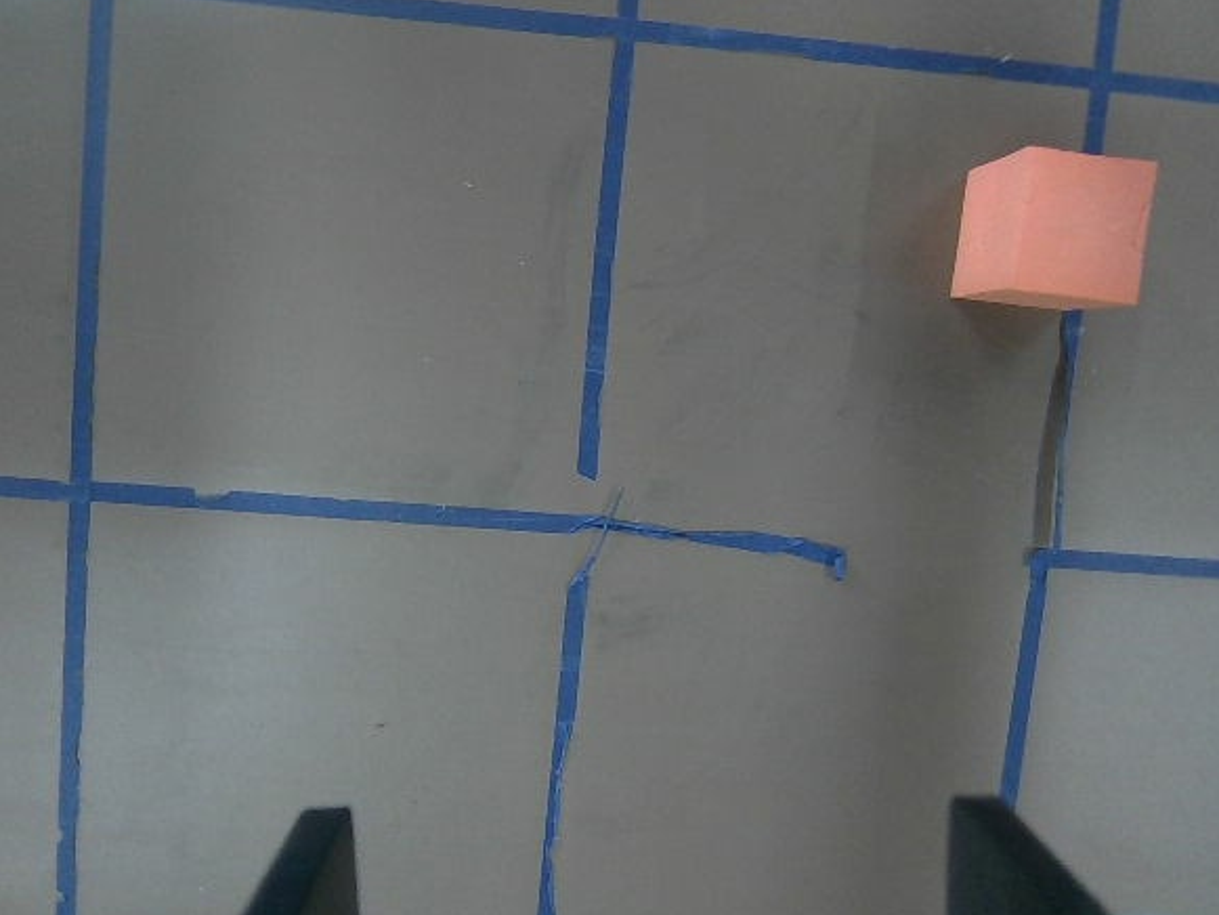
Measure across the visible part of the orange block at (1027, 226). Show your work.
Physical size ≈ 8.1 cm
Opposite edges: (961, 218), (1146, 241)
Size in the image = √((1146 - 961)² + (241 - 218)²) = 186 px
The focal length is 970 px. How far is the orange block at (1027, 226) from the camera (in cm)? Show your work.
Depth = focal length × physical size / size in the image = 970 × 8.1 / 186 = 42.2 cm
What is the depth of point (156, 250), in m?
0.46
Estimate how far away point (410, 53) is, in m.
0.46
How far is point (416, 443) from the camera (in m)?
0.48
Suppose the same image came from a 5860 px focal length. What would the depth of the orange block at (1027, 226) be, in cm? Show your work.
Depth = focal length × physical size / size in the image = 5860 × 8.1 / 186 = 255.2 cm
